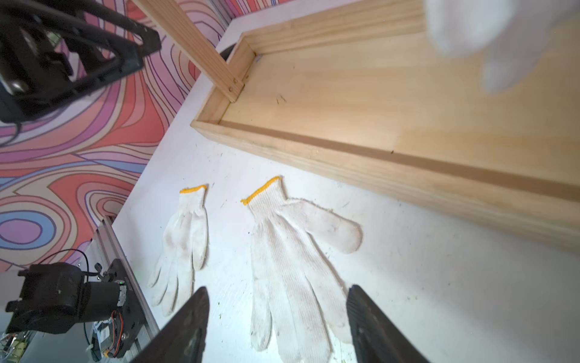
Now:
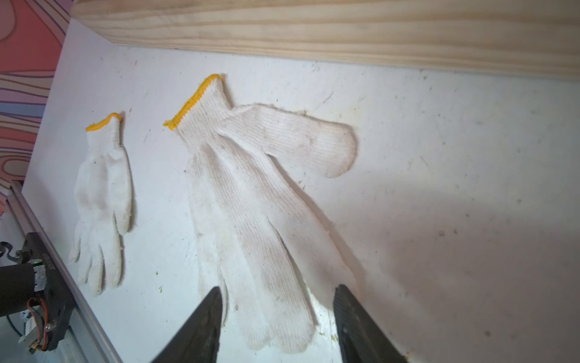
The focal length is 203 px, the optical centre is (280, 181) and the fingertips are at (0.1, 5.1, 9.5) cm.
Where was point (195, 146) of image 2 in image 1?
[260, 219]
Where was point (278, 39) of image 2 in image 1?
[319, 169]
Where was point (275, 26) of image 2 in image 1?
[318, 166]
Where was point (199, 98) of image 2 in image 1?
[265, 188]
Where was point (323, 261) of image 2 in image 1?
[338, 306]
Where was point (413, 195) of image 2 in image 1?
[393, 272]
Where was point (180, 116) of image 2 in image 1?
[251, 197]
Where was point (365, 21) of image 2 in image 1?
[366, 176]
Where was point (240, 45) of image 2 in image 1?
[295, 164]
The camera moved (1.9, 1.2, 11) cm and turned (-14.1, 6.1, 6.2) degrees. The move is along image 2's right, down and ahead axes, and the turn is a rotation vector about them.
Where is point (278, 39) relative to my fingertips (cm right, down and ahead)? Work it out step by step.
Same point in image 1: (319, 169)
Lens distortion: small, but non-square pixels can throw off triangulation
Depth ≈ 14.5 cm
Right of the camera ≈ -0.1 cm
Down from the camera ≈ -9.4 cm
Offset = (right, down, depth) − fingertips = (-0.1, -9.4, 14.5) − (0.1, 5.1, 9.5) = (-0.2, -14.5, 5.0) cm
Between the fingers? no
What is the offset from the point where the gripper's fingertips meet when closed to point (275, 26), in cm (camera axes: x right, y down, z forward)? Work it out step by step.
Same point in image 1: (318, 166)
Lens distortion: small, but non-square pixels can throw off triangulation
Depth ≈ 13.4 cm
Right of the camera ≈ -0.3 cm
Down from the camera ≈ -9.5 cm
Offset = (right, down, depth) − fingertips = (-0.3, -9.5, 13.4) − (0.1, 5.1, 9.5) = (-0.4, -14.6, 3.9) cm
Between the fingers? no
